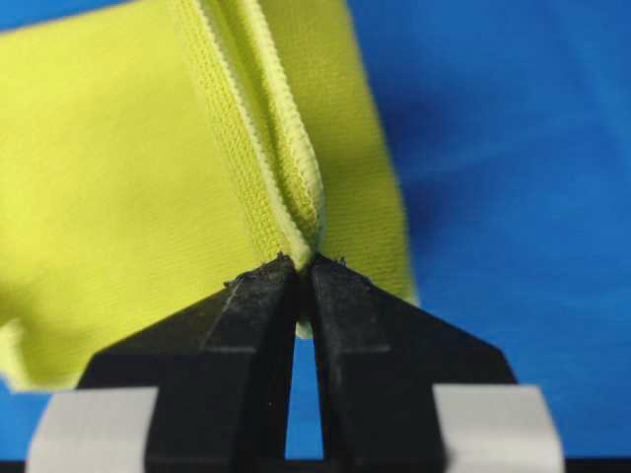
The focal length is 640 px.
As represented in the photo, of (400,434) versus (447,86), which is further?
(447,86)

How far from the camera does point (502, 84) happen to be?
10.15 inches

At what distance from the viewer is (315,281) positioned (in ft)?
0.422

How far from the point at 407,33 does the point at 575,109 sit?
0.242ft

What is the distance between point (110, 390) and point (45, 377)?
0.165m

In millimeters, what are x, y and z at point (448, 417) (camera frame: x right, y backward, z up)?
(17, -78, -21)

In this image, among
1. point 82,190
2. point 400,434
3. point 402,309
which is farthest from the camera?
point 82,190

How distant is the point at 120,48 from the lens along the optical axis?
0.234 m

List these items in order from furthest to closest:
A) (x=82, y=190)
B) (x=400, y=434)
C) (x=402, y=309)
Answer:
(x=82, y=190), (x=402, y=309), (x=400, y=434)

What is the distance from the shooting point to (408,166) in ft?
0.837

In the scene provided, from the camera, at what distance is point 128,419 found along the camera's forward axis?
0.077m

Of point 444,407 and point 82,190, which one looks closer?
point 444,407

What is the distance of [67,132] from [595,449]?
230mm

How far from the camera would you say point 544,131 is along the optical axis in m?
0.256

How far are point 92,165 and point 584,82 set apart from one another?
19.4 cm

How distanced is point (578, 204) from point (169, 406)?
0.216m

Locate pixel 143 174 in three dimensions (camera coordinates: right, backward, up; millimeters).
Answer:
(-60, -230, 25)

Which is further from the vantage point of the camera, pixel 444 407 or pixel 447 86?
pixel 447 86

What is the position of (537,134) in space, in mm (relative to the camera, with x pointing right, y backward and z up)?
(90, -255, 44)

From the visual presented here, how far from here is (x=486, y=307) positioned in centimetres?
24.9

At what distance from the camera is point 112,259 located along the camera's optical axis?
22.7cm

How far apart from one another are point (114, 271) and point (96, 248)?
0.011 meters

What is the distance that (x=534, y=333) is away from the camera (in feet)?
0.813
